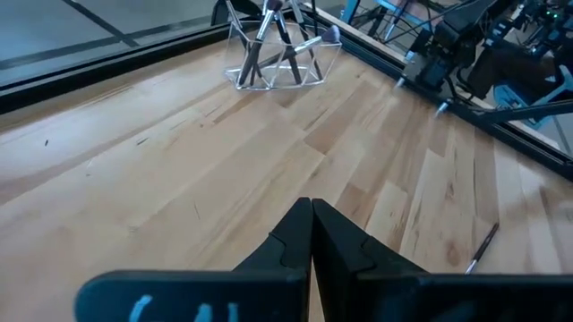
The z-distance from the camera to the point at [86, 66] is 34.4 cm.
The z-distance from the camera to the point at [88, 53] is 160.0 cm.
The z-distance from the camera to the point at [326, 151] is 39.9 cm.
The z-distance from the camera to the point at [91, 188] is 25.8 cm.
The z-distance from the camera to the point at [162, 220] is 25.9 cm.
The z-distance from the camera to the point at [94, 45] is 166.5 cm.
